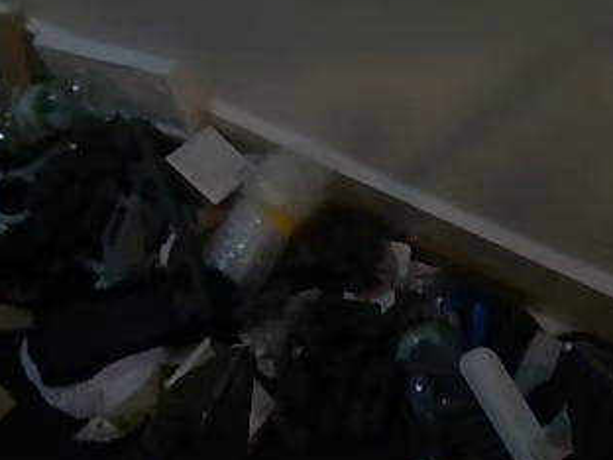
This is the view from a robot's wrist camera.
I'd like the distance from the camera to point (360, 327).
69.6 centimetres
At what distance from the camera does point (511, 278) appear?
71.7 centimetres
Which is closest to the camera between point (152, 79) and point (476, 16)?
Point (476, 16)
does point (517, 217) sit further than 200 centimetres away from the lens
No
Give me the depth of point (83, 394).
65.2 centimetres
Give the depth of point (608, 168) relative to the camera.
55.0 centimetres
